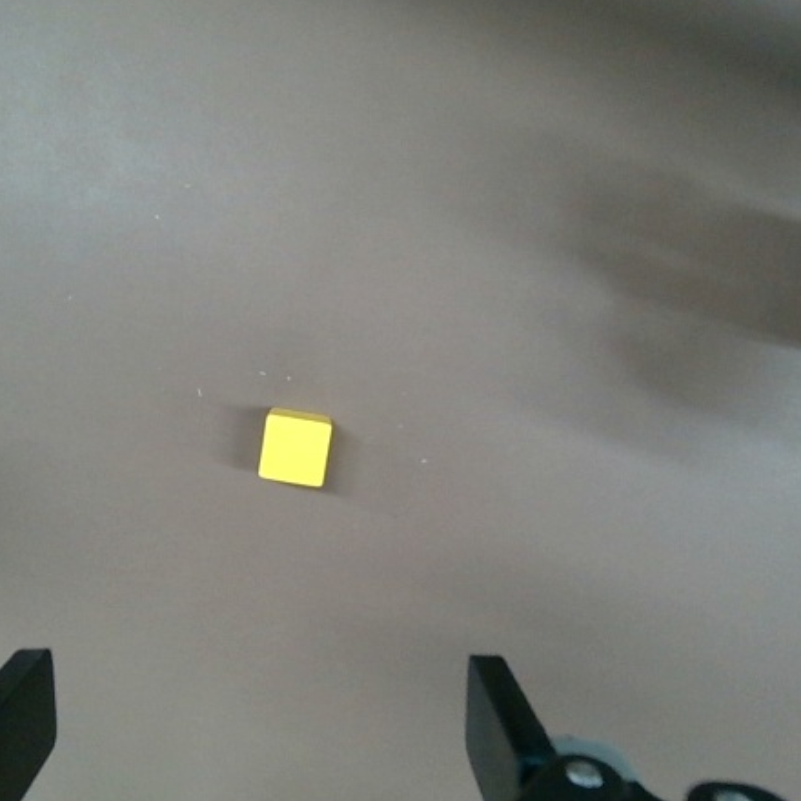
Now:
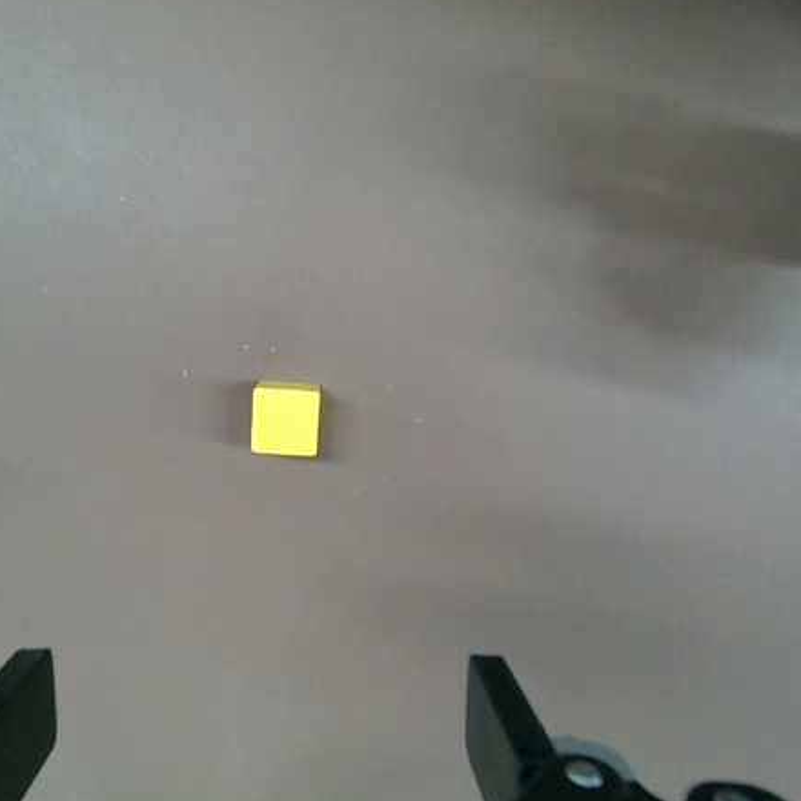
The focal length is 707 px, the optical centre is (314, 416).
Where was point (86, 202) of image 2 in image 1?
[121, 218]
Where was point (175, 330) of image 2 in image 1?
[195, 350]
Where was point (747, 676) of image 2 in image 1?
[723, 746]
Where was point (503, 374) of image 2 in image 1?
[510, 424]
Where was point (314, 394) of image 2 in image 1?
[325, 426]
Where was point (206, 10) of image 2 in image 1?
[258, 46]
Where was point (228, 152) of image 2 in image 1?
[265, 183]
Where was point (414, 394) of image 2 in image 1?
[422, 435]
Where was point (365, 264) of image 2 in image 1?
[386, 305]
